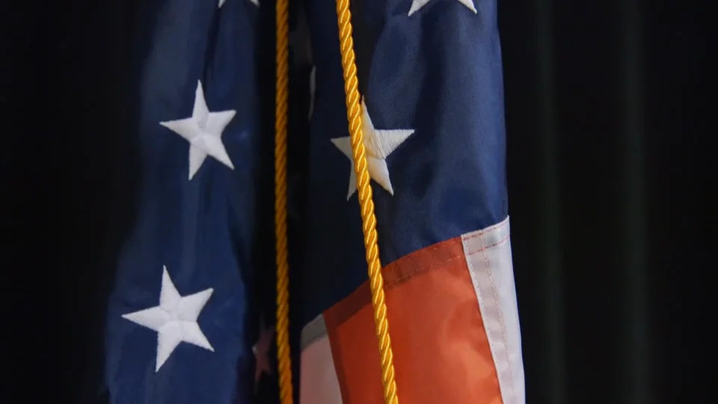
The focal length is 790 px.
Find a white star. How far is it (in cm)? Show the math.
Location: (173, 319)
Edges: (158, 370), (166, 267)
Size in pixels = √((166 − 158)² + (370 − 267)²) = 103 px
Actual size ≈ 6.7 cm
Distance from the camera = focal length × actual size / size in pixels = 790 × 6.7 / 103 = 51.4 cm
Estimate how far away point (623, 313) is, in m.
0.605
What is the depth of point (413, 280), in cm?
45.1
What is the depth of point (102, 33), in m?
0.629
